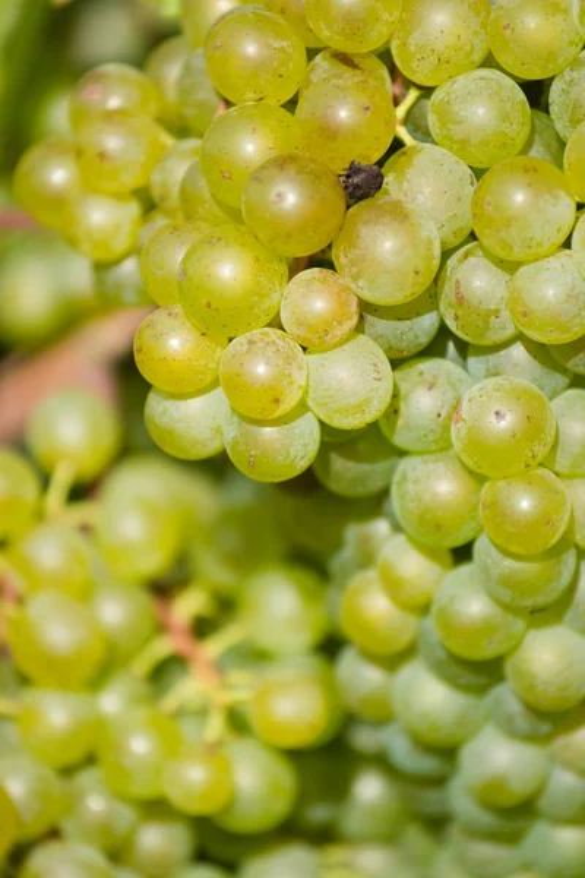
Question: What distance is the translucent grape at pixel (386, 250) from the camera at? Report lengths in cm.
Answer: The depth is 21.8 cm.

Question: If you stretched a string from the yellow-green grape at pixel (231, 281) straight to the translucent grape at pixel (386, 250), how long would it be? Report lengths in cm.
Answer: Roughly 2.1 cm in a straight line.

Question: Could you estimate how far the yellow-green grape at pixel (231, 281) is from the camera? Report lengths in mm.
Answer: Close to 221 mm.

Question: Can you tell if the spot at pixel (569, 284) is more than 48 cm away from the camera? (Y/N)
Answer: N

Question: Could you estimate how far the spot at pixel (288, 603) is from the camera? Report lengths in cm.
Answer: Approximately 28.7 cm.

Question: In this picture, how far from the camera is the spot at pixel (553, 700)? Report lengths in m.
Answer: The camera is 0.248 m from the spot at pixel (553, 700).

